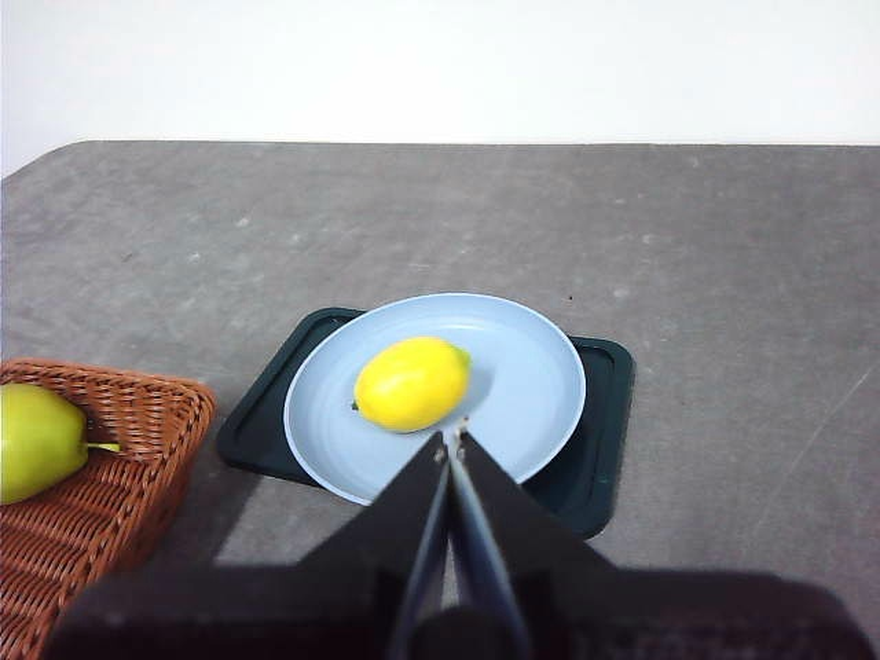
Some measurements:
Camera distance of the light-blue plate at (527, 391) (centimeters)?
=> 42 cm
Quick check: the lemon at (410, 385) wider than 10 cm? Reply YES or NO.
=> NO
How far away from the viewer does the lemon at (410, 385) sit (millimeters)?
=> 380 mm
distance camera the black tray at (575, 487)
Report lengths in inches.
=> 15 in
